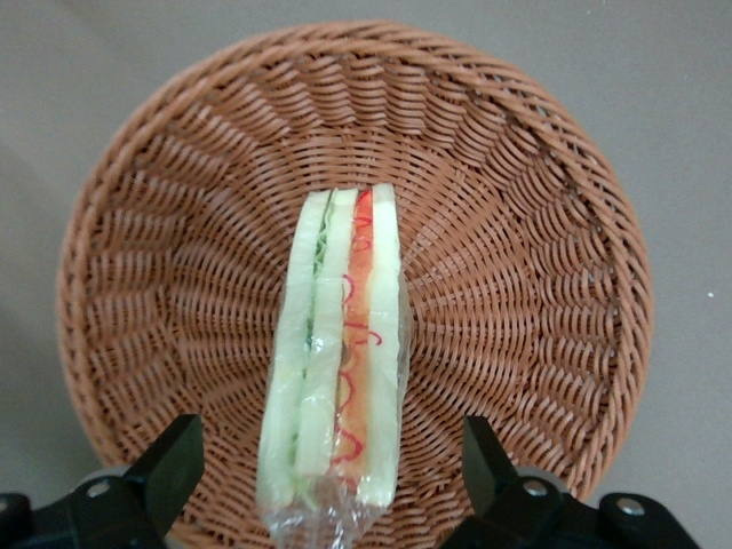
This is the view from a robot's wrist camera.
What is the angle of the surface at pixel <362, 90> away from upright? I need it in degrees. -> 31 deg
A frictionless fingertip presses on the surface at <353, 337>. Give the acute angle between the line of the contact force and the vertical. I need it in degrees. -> 38 deg
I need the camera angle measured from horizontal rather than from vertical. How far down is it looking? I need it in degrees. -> 82 deg
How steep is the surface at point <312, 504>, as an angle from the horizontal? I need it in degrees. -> 14 deg
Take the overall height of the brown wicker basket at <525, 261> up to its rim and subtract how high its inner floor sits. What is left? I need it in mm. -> 44 millimetres
